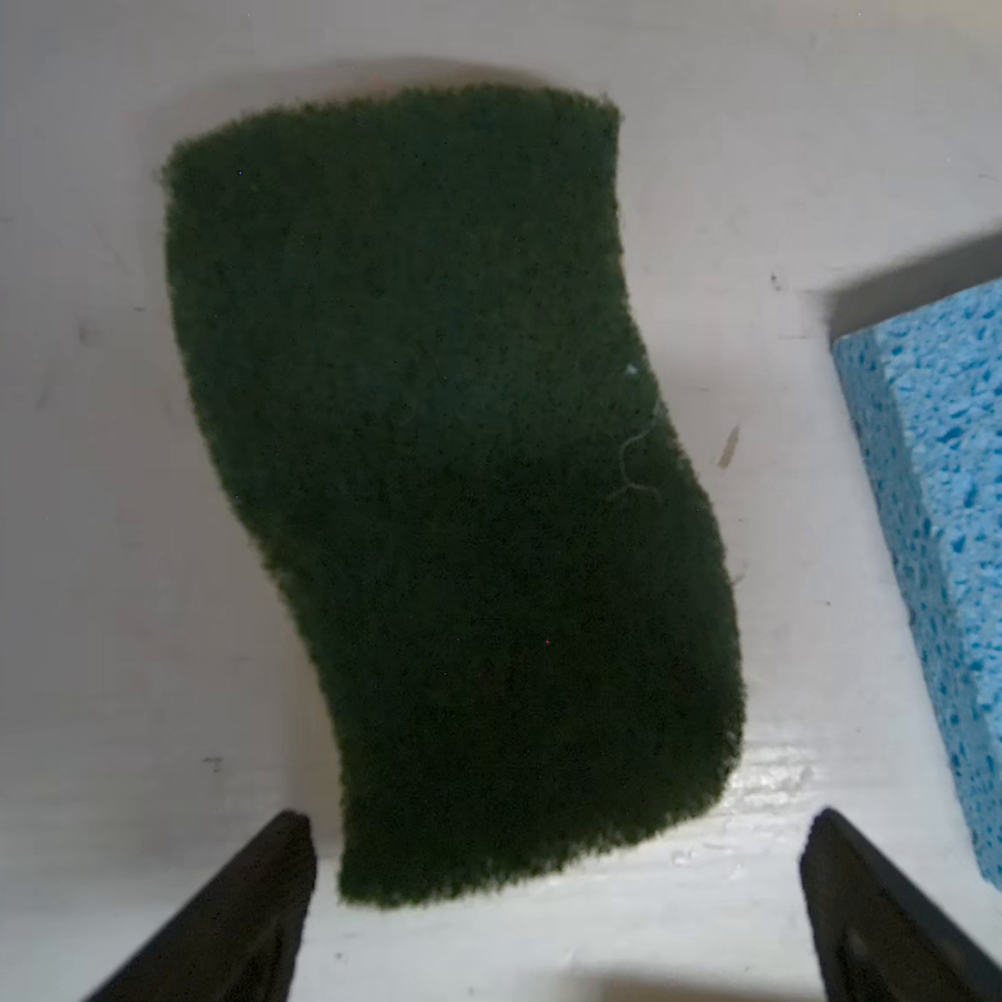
**How about the dark-green sponge, does it exceed 3 cm across?**
yes

**What is the distance between the camera and the dark-green sponge? Roughly is fine.**
9 cm

